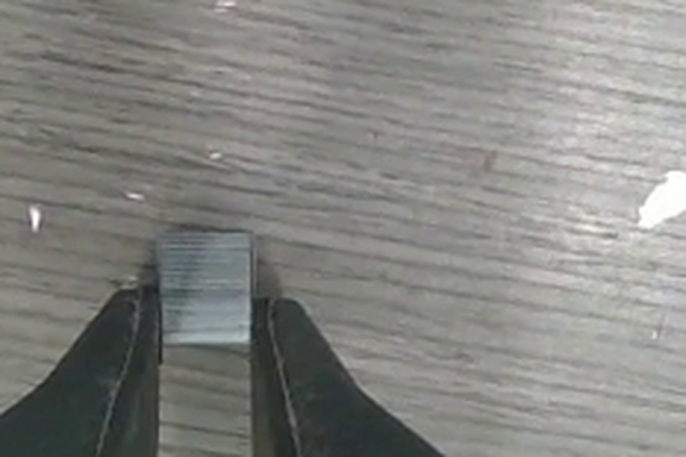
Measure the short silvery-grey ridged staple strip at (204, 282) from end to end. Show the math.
True span ~ 1.5 cm
Opposite edges: (204, 231), (204, 343)
Apparent span = 343 - 231 = 112 px
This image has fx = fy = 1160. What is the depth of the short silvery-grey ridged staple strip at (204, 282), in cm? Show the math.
Distance = focal length * true span / apparent span = 1160 * 1.5 / 112 = 15.5 cm
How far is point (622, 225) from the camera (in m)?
0.149
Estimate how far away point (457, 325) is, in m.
0.153
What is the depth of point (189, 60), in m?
0.146
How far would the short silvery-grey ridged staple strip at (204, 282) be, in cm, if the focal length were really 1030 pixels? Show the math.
Distance = focal length * true span / apparent span = 1030 * 1.5 / 112 = 13.8 cm
